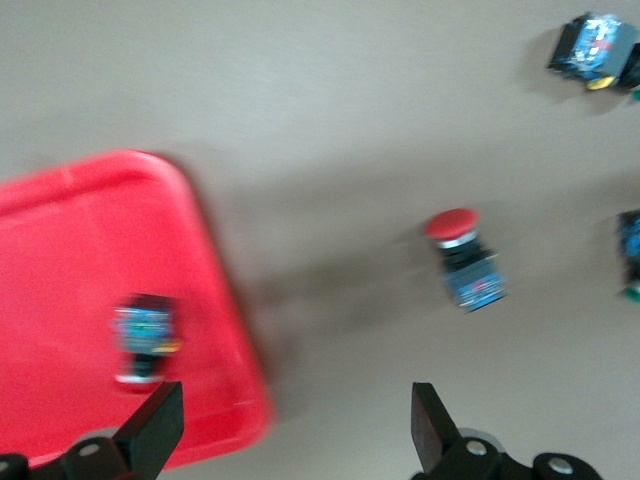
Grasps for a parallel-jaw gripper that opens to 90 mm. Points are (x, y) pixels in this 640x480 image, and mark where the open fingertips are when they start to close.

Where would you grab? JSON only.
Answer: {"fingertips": [[115, 340], [196, 347]]}

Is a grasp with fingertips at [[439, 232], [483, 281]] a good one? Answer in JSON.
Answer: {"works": false, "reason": "too_narrow"}

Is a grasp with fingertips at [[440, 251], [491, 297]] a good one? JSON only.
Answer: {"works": false, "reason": "finger_hits_object"}

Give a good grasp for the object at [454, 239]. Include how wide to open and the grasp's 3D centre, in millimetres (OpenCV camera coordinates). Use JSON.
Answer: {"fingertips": [[428, 271], [496, 243]], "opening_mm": 61, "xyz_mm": [116, 11, 323]}

